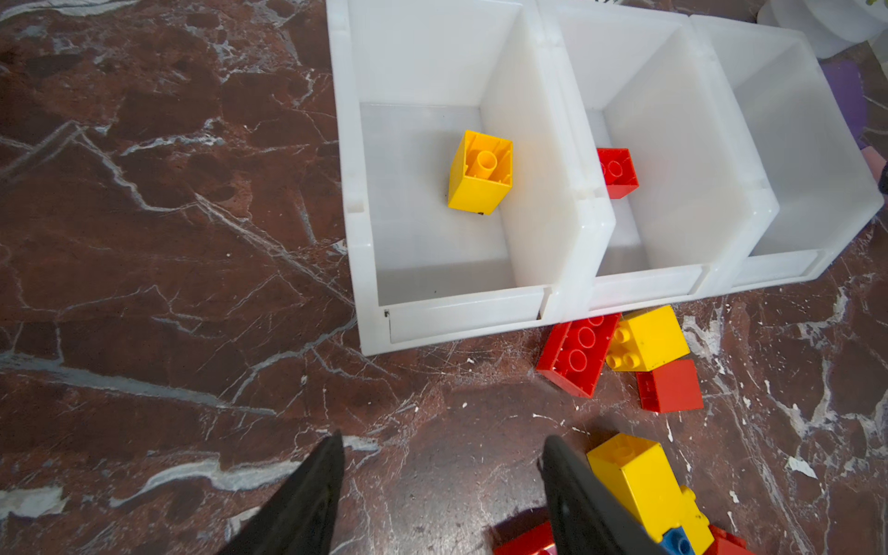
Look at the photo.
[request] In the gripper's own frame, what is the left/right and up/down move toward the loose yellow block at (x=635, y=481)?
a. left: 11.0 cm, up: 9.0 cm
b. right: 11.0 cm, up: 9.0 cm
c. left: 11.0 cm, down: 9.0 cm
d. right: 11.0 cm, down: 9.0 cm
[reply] d
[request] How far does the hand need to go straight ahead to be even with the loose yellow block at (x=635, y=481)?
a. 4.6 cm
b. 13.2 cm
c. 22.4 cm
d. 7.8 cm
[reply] a
